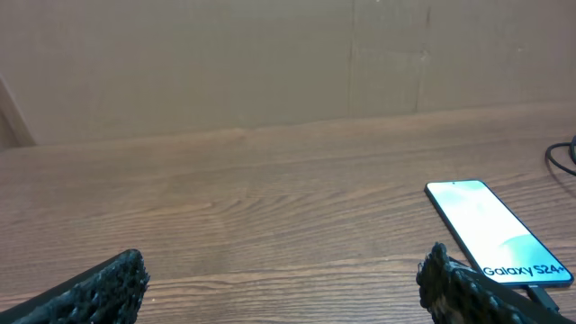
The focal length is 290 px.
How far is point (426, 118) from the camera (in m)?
0.594
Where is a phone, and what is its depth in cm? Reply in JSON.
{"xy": [507, 253], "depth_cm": 28.4}
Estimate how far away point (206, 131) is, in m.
0.618
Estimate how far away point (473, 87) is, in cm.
61.4
